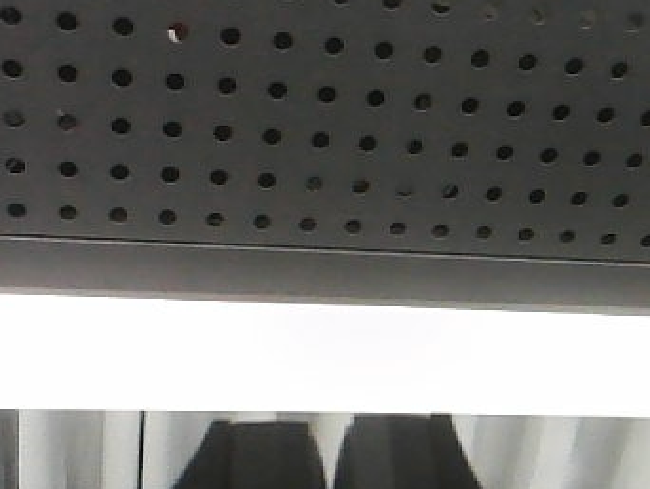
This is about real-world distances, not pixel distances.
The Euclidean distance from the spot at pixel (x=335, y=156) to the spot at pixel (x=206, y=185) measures forty-four millimetres.
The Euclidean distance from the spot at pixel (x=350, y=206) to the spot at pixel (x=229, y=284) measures fifty-one millimetres.
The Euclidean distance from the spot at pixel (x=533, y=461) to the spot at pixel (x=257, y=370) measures one thousand sixty-five millimetres.
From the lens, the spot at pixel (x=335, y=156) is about three hundred nine millimetres away.
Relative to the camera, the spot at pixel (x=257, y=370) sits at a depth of three hundred eighteen millimetres.
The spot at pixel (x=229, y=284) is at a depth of three hundred twenty-nine millimetres.
